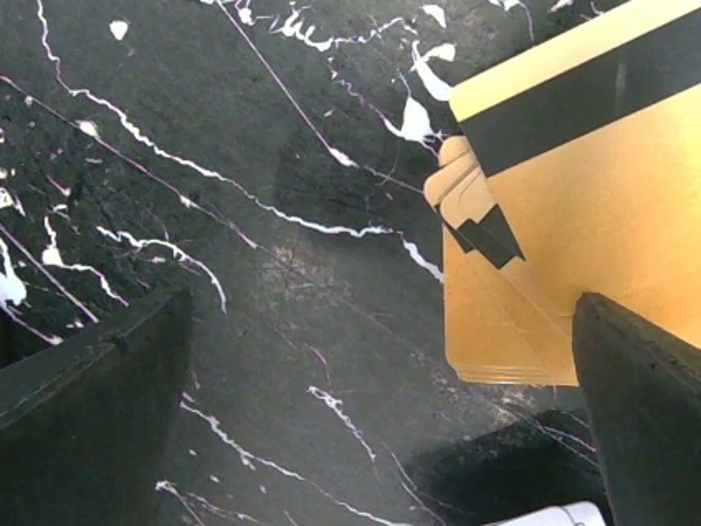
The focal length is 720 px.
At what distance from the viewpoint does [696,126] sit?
0.13 metres

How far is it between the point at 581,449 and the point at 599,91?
9.7 cm

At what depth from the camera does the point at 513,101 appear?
0.14 m

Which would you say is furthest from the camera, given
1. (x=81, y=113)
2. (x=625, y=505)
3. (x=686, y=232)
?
(x=81, y=113)

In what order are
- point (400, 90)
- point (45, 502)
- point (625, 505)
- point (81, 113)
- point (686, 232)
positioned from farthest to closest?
point (81, 113) > point (400, 90) > point (686, 232) > point (625, 505) > point (45, 502)

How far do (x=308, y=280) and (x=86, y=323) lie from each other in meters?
0.07

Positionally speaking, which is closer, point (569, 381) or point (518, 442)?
point (569, 381)

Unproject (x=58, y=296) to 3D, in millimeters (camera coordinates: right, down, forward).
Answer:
(-81, 9, 204)

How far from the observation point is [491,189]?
0.14 meters

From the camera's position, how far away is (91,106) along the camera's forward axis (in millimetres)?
180

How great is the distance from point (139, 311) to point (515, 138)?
78 millimetres

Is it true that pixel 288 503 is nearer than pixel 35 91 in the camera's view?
No

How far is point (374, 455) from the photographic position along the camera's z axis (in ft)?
0.66

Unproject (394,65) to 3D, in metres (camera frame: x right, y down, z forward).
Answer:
(0.010, -0.044, 0.158)

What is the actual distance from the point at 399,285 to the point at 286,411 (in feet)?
0.17

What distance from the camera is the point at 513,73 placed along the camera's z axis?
0.442ft

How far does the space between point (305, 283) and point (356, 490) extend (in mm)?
64

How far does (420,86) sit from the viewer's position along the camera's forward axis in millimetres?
159

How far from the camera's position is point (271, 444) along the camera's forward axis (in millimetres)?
207

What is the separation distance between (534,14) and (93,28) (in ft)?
0.34

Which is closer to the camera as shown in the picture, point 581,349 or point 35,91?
point 581,349

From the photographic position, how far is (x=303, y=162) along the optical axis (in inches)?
6.77

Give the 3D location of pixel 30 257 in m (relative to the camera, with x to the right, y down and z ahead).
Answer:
(-0.088, -0.002, 0.201)
